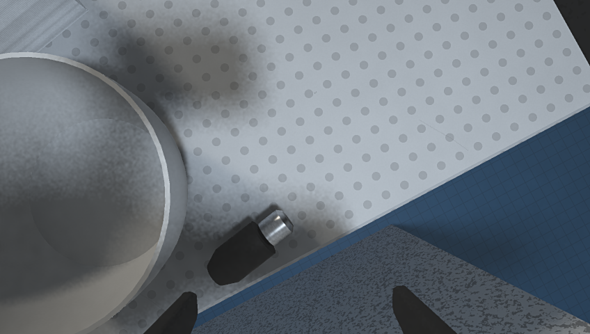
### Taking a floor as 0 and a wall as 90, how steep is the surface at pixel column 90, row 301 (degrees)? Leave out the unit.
71

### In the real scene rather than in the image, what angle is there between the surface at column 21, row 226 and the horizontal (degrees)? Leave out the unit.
54

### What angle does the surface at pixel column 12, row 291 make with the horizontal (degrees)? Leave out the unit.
76

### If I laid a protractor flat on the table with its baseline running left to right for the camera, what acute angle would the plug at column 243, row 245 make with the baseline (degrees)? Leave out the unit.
38

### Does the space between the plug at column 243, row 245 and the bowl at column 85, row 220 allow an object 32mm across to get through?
no

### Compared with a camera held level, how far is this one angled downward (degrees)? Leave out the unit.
88

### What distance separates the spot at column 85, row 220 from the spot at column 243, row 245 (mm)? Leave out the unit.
76

